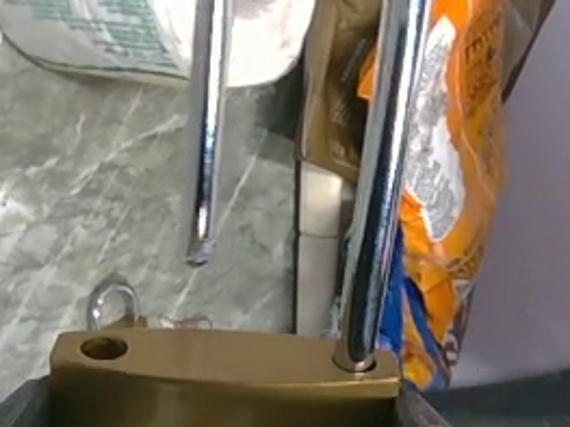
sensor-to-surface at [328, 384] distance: 0.133 meters.
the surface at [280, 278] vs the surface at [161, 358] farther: The surface at [280, 278].
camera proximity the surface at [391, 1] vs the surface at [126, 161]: The surface at [391, 1].
